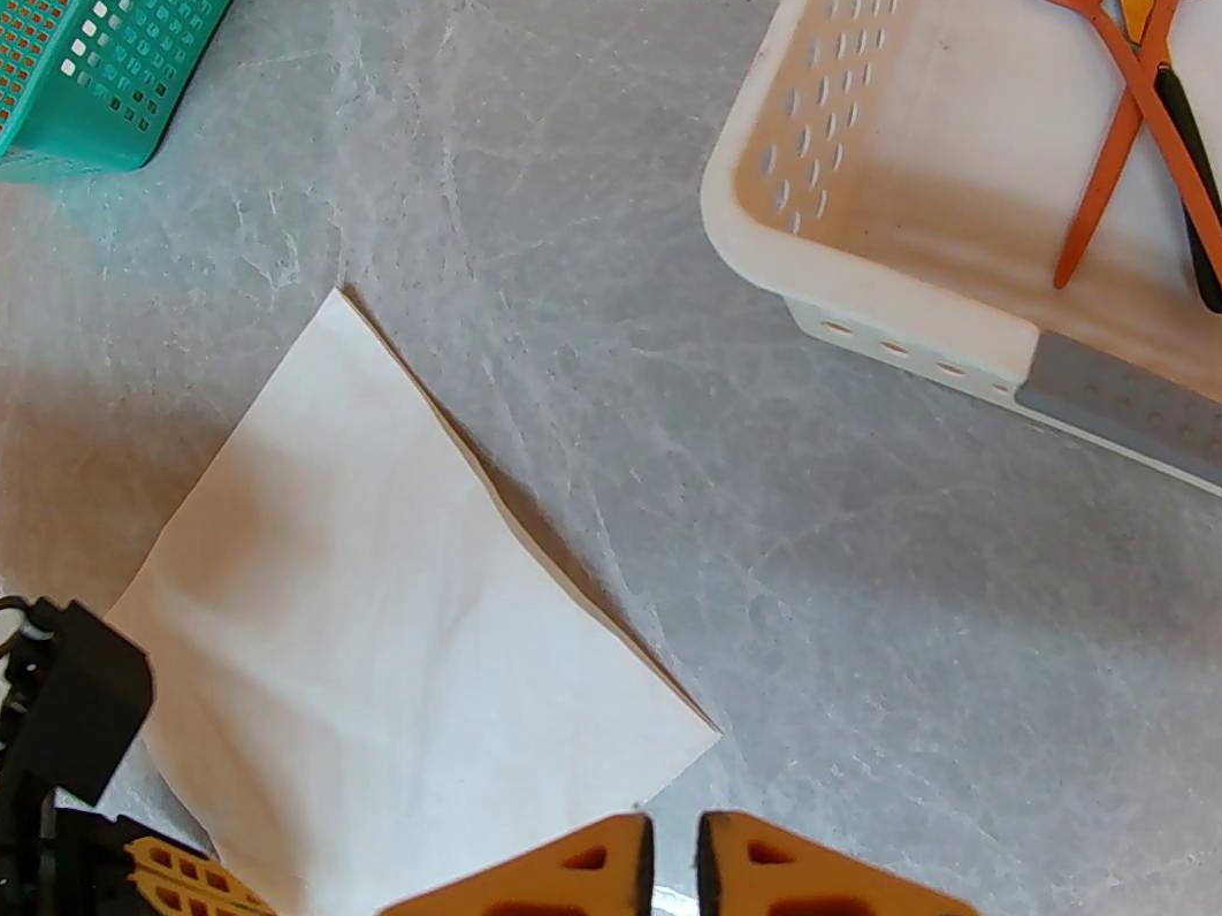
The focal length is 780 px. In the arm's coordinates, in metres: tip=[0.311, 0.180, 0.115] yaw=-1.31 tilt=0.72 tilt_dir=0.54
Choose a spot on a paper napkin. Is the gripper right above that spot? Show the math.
Paper napkin: at (404, 628)
Spot straight below the gripper: (767, 704)
Offset right in the picture ≈ -0.112 m
Offset up in the picture ≈ 0.019 m
Picture right, in the arm's axes = (cos(yaw), sin(yaw)) = (cos(-1.31), sin(-1.31)) = (0.258, -0.966)
Picture up, in the arm's axes = (-sin(yaw), cos(yaw)) = (0.966, 0.258)
Move = offset right · picture right + offset up · picture up = -0.112 · (0.258, -0.966) + 0.019 · (0.966, 0.258) = (-0.011, 0.113) m
Goal = tip + move = (0.311, 0.180) + (-0.011, 0.113) = (0.300, 0.293) m
Distance to move = √((-0.011)² + 0.113²) = 0.114 m
Lined up (within 0.02 m)? 0.114 ≥ 0.02, so no
